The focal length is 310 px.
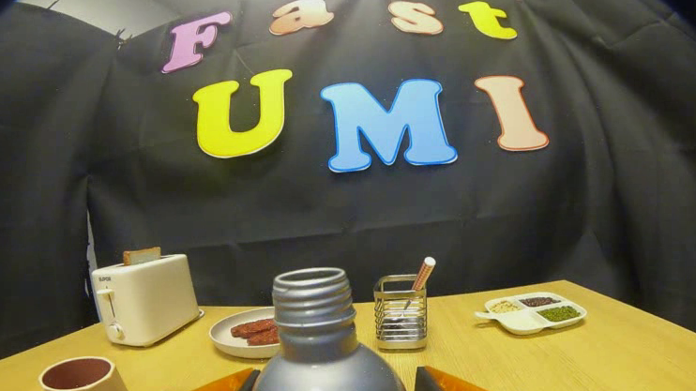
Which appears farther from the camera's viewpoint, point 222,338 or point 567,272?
point 567,272

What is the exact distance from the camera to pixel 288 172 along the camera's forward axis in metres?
0.77

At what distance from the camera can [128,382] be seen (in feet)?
0.83

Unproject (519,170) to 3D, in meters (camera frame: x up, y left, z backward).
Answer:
(0.098, -0.447, -0.725)

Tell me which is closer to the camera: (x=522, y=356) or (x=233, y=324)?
(x=522, y=356)

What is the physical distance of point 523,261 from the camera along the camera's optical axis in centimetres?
68.3

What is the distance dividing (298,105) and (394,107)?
0.25 metres

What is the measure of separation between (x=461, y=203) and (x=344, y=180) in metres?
0.29

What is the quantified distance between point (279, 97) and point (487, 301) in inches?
30.41

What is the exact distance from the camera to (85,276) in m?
0.77

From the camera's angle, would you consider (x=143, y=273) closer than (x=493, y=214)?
Yes

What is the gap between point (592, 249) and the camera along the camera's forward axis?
25.25 inches

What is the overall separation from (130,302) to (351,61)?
866 millimetres

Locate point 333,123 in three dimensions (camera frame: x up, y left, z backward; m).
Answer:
(0.219, 0.036, -0.788)

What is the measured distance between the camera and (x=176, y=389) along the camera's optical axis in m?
0.25

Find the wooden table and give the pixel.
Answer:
(627, 375)

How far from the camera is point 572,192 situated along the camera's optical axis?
0.70 m

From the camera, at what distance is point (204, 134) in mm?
817
